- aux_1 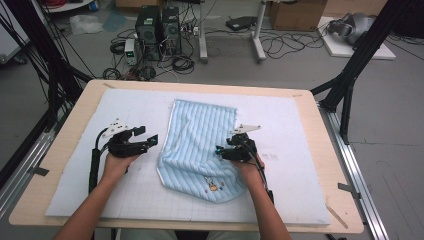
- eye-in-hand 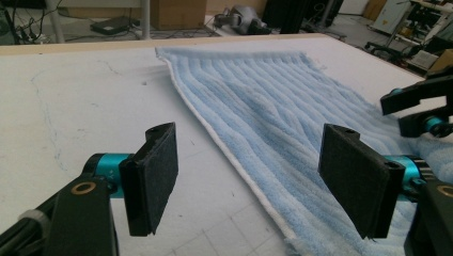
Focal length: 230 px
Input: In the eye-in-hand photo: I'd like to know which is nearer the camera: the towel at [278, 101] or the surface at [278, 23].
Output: I'd say the towel at [278, 101].
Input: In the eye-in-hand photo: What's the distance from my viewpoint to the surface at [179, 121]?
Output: Depth: 212 millimetres.
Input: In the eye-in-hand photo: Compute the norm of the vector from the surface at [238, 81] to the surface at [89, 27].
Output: approx 2132 millimetres
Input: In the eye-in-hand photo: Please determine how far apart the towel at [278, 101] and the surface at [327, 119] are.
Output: My estimate is 60 millimetres.
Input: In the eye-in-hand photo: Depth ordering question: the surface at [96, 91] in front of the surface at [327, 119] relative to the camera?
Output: yep
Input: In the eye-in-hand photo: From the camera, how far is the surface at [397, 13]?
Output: Around 3327 millimetres.
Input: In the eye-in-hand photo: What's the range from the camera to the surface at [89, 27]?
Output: 1910 millimetres.
